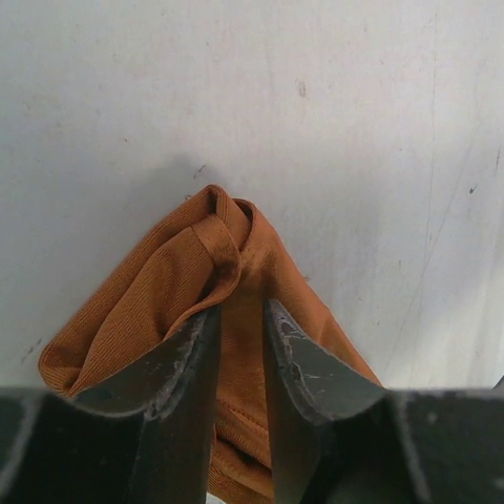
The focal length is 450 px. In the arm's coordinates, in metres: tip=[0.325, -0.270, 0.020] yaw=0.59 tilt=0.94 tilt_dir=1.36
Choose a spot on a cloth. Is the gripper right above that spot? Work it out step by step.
Cloth: pixel (209, 259)
Where the gripper would land: (233, 307)
Error right in the image ≈ -0.013 m
Error up in the image ≈ 0.020 m
Image right, in the arm's axes = (cos(yaw), sin(yaw)) = (cos(0.59), sin(0.59)) = (0.831, 0.556)
Image up, in the arm's axes = (-sin(yaw), cos(yaw)) = (-0.556, 0.831)
Move = error right × image right + error up × image up = -0.013 × (0.831, 0.556) + 0.020 × (-0.556, 0.831) = (-0.022, 0.009) m
Target = tip + move = (0.325, -0.270) + (-0.022, 0.009) = (0.303, -0.261) m
Length of the move = √((-0.022)² + 0.009²) = 0.024 m
Lined up (within 0.02 m)? 0.024 ≥ 0.02, so no
